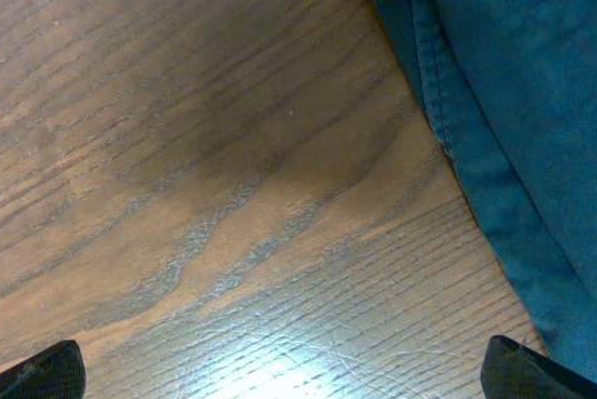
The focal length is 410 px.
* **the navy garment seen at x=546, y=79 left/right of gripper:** right
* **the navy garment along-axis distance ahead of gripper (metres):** 0.092
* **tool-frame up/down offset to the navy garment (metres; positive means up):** +0.057
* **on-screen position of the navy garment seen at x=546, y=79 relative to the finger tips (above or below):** above
